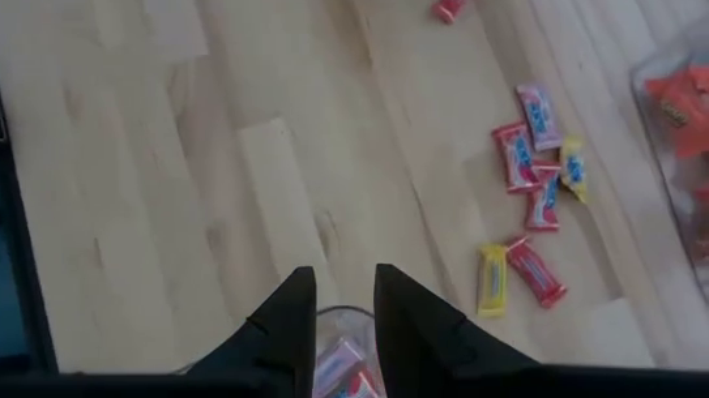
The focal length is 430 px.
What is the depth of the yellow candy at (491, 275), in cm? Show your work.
Physical size ≈ 5.9 cm
Edge pixels: (491, 244), (491, 316)
Size in pixels = 316 − 244 = 72 px
Depth = focal length × physical size / size in pixels = 430 × 5.9 / 72 = 35.2 cm
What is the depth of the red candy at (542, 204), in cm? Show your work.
Physical size ≈ 5.9 cm
Edge pixels: (542, 230), (544, 161)
Size in pixels = √((544 − 542)² + (230 − 161)²) = 69 px
Depth = focal length × physical size / size in pixels = 430 × 5.9 / 69 = 36.8 cm
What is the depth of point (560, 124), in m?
0.38
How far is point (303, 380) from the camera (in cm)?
7.6
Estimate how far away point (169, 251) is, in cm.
36.5
